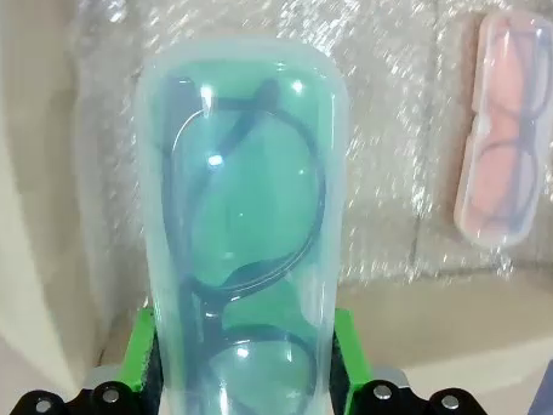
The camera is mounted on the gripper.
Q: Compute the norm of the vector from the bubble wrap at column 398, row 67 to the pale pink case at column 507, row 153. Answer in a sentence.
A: The distance is about 9.5 cm.
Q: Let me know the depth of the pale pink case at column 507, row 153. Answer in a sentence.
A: Its depth is about 26.7 cm.
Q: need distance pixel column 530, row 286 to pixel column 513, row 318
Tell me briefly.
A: roughly 4.4 cm
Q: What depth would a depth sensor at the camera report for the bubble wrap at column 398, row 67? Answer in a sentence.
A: The depth is 25.8 cm.
